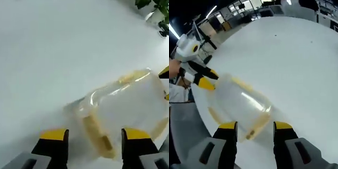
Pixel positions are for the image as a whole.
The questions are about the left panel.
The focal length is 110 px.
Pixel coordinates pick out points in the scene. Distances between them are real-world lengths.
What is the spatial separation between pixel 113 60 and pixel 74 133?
0.189 m

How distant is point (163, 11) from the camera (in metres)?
0.386

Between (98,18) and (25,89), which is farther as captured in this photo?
(98,18)

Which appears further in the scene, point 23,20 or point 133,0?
point 133,0

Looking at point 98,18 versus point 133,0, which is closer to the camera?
point 98,18

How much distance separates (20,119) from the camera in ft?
0.492

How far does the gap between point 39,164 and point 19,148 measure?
12.1 centimetres

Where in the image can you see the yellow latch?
[97,131]

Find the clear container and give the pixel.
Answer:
[122, 107]

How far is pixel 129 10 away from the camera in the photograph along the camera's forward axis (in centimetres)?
44.3

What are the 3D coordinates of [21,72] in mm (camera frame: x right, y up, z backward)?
(-111, 19, -174)

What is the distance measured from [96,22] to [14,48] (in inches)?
9.31

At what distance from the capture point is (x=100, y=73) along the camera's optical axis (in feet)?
0.775

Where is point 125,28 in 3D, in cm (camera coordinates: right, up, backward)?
(14.4, 20.4, -34.9)

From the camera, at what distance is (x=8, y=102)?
15.0 centimetres

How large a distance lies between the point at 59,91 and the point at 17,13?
0.229 meters

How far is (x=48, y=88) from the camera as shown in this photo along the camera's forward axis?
185 mm

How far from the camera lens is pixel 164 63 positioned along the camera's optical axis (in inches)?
15.44

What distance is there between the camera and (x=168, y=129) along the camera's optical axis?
0.272 metres
